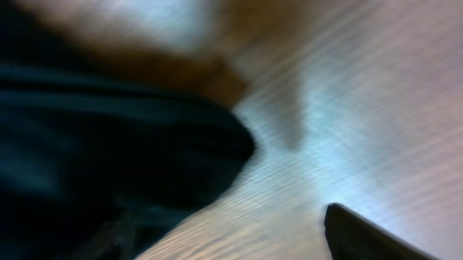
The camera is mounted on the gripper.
Tell me if the black T-shirt at 108,137 is further right than the fingers. (yes/no) Answer: No.
After going 0.33 in forward, am I still short of the black T-shirt at 108,137? (yes/no) Answer: Yes.
